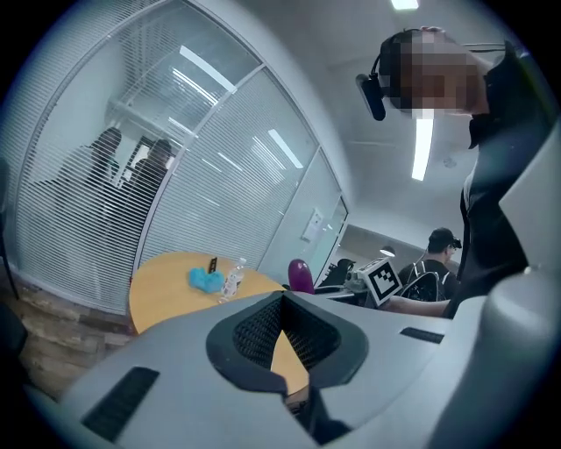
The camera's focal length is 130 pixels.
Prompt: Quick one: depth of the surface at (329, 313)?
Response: Estimated at 7.1 centimeters.

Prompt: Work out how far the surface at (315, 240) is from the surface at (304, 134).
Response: Roughly 156.2 centimeters in a straight line.

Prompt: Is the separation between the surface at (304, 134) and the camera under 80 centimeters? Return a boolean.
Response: False

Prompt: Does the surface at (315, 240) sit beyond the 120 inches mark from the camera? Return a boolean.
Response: False

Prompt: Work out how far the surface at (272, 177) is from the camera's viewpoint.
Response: Around 119.8 centimeters.

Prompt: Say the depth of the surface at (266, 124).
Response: That's 98.2 centimeters.

